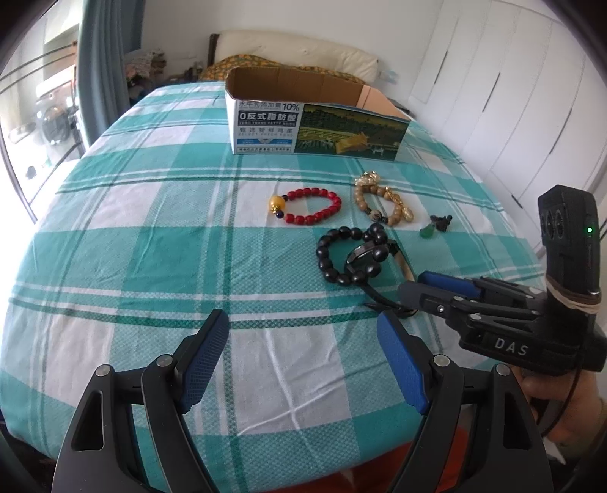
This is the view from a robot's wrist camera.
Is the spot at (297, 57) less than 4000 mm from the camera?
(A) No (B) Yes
(B) Yes
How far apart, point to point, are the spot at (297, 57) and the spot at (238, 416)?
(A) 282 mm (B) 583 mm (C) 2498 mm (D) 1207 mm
(C) 2498 mm
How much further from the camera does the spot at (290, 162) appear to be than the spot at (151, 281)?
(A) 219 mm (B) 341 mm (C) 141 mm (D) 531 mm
(C) 141 mm
